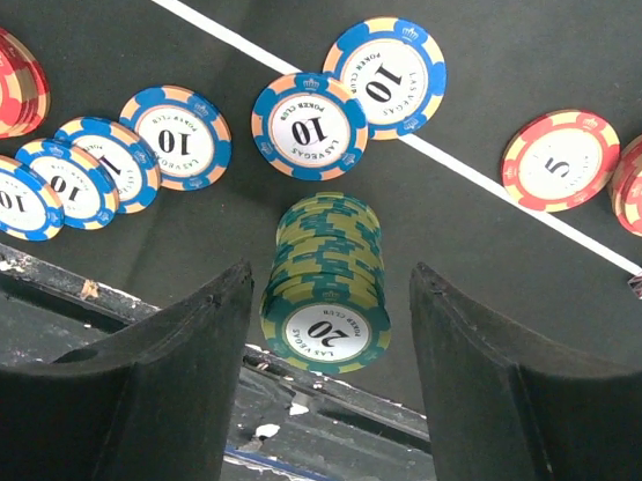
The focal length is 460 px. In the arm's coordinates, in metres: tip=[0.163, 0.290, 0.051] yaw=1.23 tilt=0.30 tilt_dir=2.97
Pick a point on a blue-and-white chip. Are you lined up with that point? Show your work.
Blue-and-white chip: pixel (110, 142)
Going straight down, the gripper lands at: (329, 274)
Error right in the image ≈ -0.079 m
Error up in the image ≈ 0.032 m
Image right, in the arm's axes = (cos(yaw), sin(yaw)) = (cos(1.23), sin(1.23)) = (0.334, 0.942)
Image up, in the arm's axes = (-sin(yaw), cos(yaw)) = (-0.942, 0.334)
Move = error right * image right + error up * image up = -0.079 * (0.334, 0.942) + 0.032 * (-0.942, 0.334) = (-0.057, -0.064) m
Target = tip + move = (0.163, 0.290) + (-0.057, -0.064) = (0.106, 0.226) m
Distance to move = sqrt((-0.057)^2 + (-0.064)^2) = 0.086 m
Lined up (within 0.02 m)? 0.086 >= 0.02, so no
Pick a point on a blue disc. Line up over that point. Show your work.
Blue disc: pixel (82, 183)
Going straight down, the gripper lands at: (329, 274)
Error right in the image ≈ -0.094 m
Error up in the image ≈ 0.017 m
Image right, in the arm's axes = (cos(yaw), sin(yaw)) = (cos(1.23), sin(1.23)) = (0.334, 0.942)
Image up, in the arm's axes = (-sin(yaw), cos(yaw)) = (-0.942, 0.334)
Move = error right * image right + error up * image up = -0.094 * (0.334, 0.942) + 0.017 * (-0.942, 0.334) = (-0.047, -0.083) m
Target = tip + move = (0.163, 0.290) + (-0.047, -0.083) = (0.116, 0.207) m
Distance to move = sqrt((-0.047)^2 + (-0.083)^2) = 0.095 m
Lined up already (within 0.02 m)? 0.095 >= 0.02, so no
